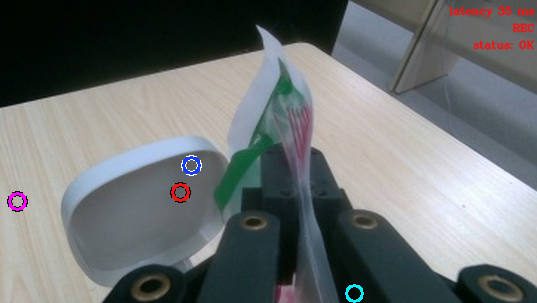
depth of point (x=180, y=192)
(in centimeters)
15 centimetres
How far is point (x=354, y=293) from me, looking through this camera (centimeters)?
6 centimetres
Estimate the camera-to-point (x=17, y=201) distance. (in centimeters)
30 centimetres
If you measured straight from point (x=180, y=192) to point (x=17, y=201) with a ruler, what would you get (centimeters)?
25 centimetres
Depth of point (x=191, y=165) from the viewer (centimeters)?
14 centimetres
